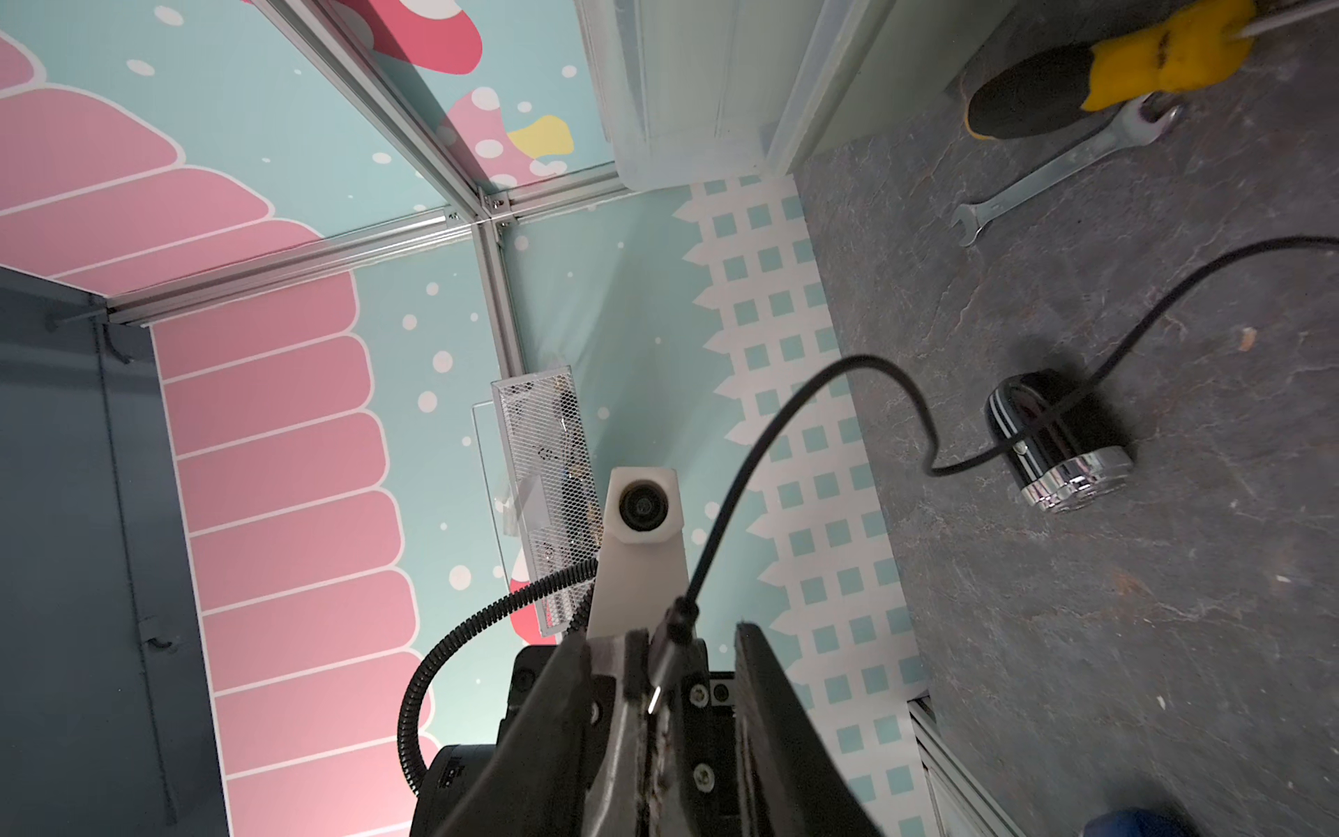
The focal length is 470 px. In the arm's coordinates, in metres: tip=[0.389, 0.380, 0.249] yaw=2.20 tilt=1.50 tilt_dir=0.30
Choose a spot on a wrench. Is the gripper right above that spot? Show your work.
Wrench: pixel (1132, 132)
Going straight down, the gripper lands: right of the image
Error right in the image: about -0.096 m
Error up in the image: about -0.122 m
Image right, in the arm's axes = (cos(yaw), sin(yaw)) = (cos(2.20), sin(2.20)) = (-0.589, 0.808)
Image up, in the arm's axes = (-sin(yaw), cos(yaw)) = (-0.808, -0.589)
Move = error right * image right + error up * image up = -0.096 * (-0.589, 0.808) + (-0.122) * (-0.808, -0.589) = (0.155, -0.006) m
Goal = tip + move = (0.389, 0.380) + (0.155, -0.006) = (0.544, 0.374) m
Length of the move = sqrt(0.155^2 + (-0.006)^2) = 0.155 m
Lined up (within 0.02 m)? 0.155 >= 0.02, so no
